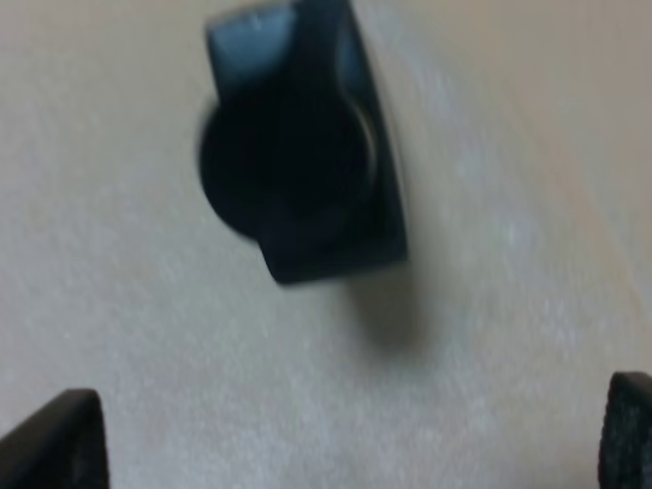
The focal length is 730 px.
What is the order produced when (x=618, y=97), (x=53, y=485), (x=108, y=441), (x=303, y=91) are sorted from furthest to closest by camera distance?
1. (x=108, y=441)
2. (x=618, y=97)
3. (x=303, y=91)
4. (x=53, y=485)

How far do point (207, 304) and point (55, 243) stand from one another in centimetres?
6.2

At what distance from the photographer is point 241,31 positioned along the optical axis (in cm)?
16.2

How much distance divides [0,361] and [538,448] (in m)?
0.21

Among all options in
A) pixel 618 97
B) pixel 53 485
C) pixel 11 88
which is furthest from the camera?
pixel 11 88

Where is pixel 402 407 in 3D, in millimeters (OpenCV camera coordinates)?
(29, 63, 281)

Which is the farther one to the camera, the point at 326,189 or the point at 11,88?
the point at 11,88

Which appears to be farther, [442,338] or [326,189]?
[442,338]

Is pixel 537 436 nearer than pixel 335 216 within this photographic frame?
No

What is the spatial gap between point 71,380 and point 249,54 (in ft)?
0.60

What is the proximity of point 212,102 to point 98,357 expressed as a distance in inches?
4.33

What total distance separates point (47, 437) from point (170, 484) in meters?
0.21

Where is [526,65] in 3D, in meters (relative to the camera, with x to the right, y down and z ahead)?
(0.069, -0.062, 0.252)

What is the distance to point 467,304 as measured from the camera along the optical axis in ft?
0.89

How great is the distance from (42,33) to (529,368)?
21.6 cm

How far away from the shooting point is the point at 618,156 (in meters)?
0.26

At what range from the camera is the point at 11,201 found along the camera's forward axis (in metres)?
0.28

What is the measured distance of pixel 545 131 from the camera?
0.26 m

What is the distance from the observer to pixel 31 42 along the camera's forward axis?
0.27m

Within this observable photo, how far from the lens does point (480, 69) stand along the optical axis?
0.25m

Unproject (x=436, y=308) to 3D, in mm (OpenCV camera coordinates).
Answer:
(41, 24, 272)

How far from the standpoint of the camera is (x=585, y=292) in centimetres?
26.5

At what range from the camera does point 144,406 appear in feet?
0.96
